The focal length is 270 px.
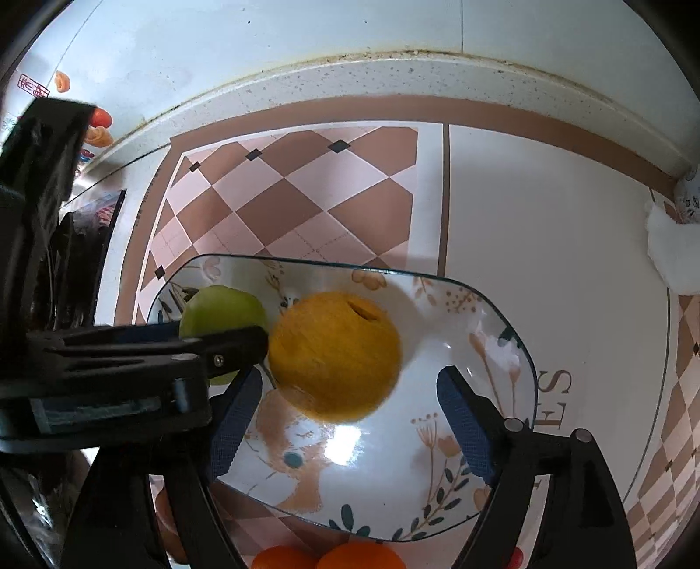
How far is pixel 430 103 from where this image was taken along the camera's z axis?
0.174 metres

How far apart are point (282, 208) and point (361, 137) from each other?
3.31 inches

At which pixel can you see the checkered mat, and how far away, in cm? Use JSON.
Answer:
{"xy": [302, 193], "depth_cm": 18.9}

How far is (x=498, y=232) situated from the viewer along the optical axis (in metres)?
0.150

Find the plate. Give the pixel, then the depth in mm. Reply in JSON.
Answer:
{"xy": [490, 315], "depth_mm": 120}

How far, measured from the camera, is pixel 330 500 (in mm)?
133

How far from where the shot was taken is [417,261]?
0.528 feet

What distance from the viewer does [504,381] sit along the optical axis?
0.119m

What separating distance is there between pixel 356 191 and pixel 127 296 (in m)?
0.271

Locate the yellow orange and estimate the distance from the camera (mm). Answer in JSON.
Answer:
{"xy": [335, 356], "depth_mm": 106}

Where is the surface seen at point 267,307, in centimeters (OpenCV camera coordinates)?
(-5.2, 0.7, 16.9)

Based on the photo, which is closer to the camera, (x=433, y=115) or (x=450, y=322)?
(x=450, y=322)

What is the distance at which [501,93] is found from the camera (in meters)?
0.146

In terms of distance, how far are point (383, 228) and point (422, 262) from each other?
0.111 ft

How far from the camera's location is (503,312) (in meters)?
0.143

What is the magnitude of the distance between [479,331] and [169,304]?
216mm

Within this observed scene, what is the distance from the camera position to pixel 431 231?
6.36 inches

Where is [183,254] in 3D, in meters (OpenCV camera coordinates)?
(-0.151, -0.039, 0.213)

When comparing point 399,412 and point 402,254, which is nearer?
point 399,412

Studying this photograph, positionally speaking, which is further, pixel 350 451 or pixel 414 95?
pixel 414 95
